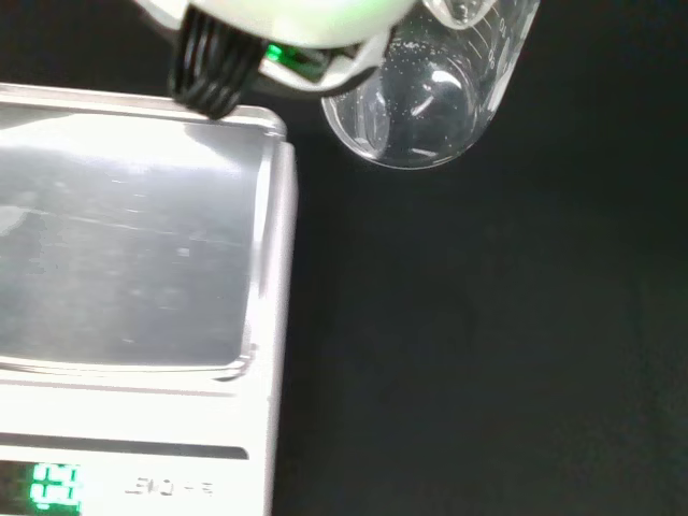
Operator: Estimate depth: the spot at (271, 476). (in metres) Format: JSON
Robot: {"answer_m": 0.340}
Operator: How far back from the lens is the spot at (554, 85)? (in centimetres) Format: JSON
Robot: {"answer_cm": 46.3}
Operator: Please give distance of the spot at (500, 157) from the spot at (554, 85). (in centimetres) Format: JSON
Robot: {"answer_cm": 7.4}
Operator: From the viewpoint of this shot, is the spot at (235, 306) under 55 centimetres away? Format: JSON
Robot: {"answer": true}
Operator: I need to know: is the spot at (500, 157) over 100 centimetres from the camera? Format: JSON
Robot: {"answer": false}
